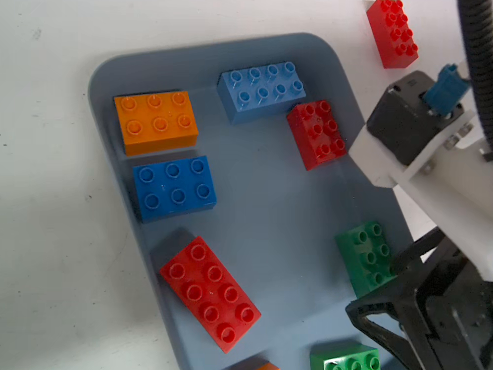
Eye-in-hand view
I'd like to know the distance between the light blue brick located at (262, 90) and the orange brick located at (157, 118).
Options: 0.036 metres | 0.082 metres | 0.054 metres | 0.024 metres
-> 0.082 metres
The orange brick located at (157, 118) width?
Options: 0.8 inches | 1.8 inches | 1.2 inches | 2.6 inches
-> 1.8 inches
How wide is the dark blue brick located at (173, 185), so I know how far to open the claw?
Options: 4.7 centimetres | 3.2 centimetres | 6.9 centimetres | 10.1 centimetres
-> 3.2 centimetres
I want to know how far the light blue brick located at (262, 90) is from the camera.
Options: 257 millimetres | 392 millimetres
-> 257 millimetres
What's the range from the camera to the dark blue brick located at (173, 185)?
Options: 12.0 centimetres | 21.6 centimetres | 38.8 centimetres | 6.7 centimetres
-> 21.6 centimetres
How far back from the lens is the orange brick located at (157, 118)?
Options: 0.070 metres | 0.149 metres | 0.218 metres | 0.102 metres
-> 0.218 metres
